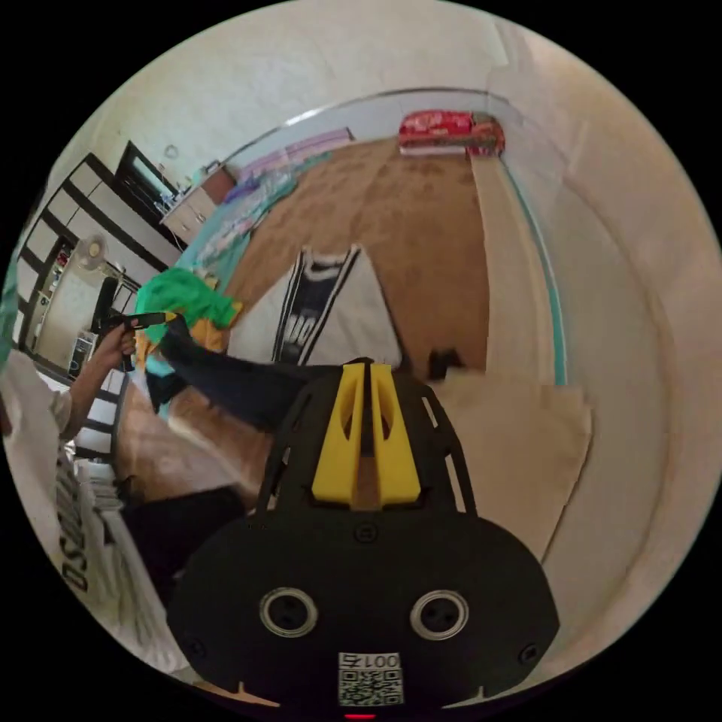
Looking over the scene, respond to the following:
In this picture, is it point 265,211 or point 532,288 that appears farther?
point 265,211

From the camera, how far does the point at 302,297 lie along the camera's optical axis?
579 mm

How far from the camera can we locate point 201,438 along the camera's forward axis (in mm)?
493

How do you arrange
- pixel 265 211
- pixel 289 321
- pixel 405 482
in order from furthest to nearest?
pixel 265 211
pixel 289 321
pixel 405 482

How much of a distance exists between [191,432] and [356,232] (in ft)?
2.74

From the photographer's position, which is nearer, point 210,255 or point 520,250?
point 520,250

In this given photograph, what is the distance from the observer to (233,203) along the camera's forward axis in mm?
1345

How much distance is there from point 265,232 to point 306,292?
0.61 meters

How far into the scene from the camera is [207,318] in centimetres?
65.4

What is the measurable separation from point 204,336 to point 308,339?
0.43 meters

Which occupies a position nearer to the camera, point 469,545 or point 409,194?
point 469,545

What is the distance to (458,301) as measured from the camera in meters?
0.43

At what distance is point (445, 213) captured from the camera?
1.798 ft

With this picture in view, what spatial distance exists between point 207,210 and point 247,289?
2.05 meters

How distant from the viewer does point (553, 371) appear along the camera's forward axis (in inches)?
12.53

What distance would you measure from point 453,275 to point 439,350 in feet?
0.68

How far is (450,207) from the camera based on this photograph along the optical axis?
55.4cm

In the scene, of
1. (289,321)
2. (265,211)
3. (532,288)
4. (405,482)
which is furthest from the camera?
(265,211)

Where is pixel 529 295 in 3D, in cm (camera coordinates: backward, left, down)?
(-38.3, -38.5, -16.6)

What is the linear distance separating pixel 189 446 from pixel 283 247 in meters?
0.79

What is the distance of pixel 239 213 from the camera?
112.6 cm

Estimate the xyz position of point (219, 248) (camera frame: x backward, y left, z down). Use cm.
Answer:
(-95.7, 84.8, -70.0)

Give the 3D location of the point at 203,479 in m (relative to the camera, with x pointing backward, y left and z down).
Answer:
(-0.439, 0.445, 0.309)
